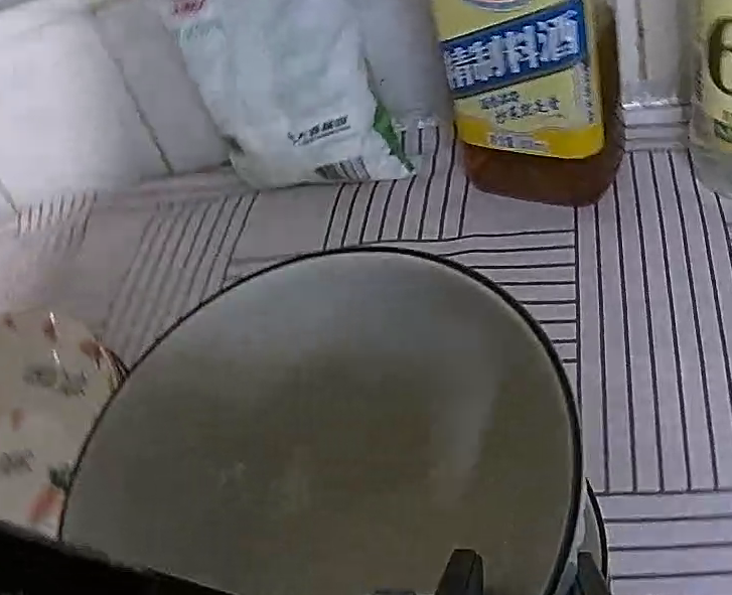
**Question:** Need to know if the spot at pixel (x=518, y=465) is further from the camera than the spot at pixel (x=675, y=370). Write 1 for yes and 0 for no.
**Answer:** 0

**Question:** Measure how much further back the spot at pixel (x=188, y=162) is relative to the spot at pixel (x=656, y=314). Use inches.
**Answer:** 7.1 inches.

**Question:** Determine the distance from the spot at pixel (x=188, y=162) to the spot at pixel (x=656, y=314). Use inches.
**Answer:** 12.1 inches.

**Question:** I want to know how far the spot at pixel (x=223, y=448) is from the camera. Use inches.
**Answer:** 6.8 inches.

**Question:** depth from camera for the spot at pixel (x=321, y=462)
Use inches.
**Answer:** 6.9 inches.

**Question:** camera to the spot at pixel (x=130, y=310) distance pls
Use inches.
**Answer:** 15.5 inches.

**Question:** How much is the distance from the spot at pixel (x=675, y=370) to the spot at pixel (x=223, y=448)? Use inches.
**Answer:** 7.1 inches.

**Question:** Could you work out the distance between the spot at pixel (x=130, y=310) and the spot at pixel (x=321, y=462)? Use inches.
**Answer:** 9.8 inches.

